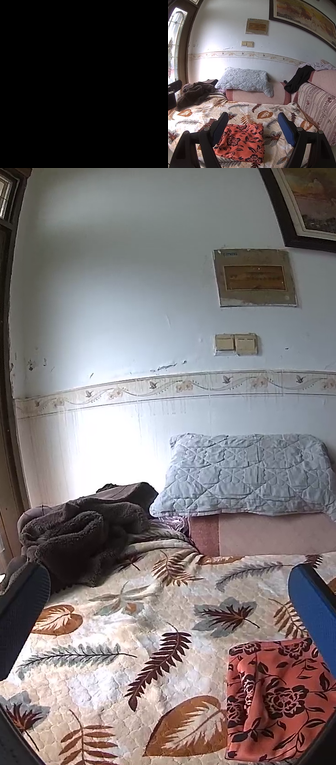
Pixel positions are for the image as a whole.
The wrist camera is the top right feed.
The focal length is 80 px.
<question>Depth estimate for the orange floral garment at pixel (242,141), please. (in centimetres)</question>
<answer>32.9</answer>
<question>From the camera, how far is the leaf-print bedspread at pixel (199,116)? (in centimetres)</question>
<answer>49.6</answer>
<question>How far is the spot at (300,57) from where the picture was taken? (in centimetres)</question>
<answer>106.6</answer>
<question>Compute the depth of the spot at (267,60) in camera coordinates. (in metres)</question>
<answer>1.104</answer>
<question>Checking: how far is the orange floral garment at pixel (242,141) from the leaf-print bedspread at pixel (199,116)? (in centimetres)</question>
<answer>41.0</answer>
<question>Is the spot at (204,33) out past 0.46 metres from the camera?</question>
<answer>Yes</answer>
